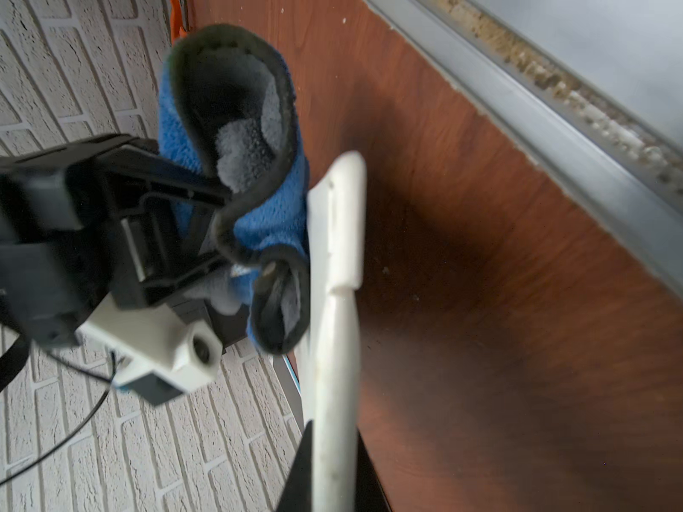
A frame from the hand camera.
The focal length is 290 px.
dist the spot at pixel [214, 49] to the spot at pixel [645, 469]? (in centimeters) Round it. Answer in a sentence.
A straight line from the spot at pixel [214, 49] to the spot at pixel [645, 469] would be 19 centimeters long.

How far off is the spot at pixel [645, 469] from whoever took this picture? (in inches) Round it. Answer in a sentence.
The camera is separated from the spot at pixel [645, 469] by 4 inches.

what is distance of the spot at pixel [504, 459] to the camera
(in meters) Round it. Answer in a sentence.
In camera coordinates, the spot at pixel [504, 459] has a depth of 0.14 meters.

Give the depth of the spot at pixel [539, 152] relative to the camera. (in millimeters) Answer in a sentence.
Along the camera's viewing axis, the spot at pixel [539, 152] is 93 millimeters out.

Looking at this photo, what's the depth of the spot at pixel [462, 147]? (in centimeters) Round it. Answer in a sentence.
In this image, the depth of the spot at pixel [462, 147] is roughly 11 centimeters.

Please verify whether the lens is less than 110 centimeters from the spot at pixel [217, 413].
Yes.

